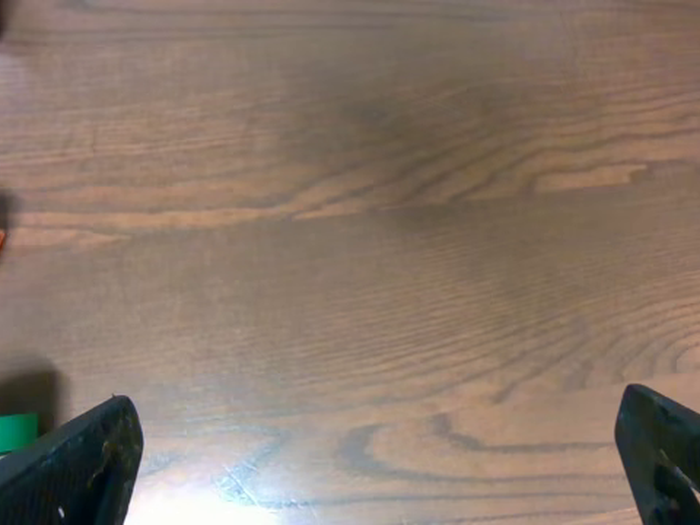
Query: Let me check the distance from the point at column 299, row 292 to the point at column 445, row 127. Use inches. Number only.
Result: 8.2
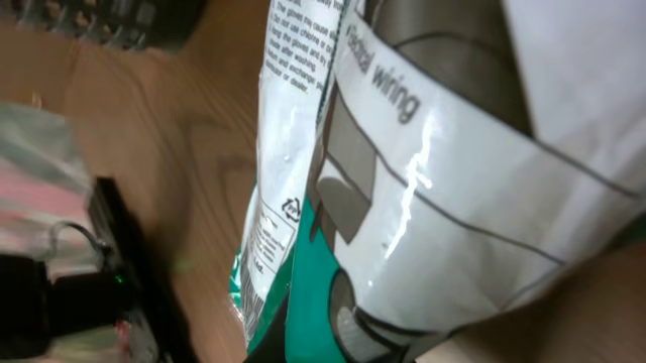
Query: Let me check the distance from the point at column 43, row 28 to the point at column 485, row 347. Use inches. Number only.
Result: 16.8
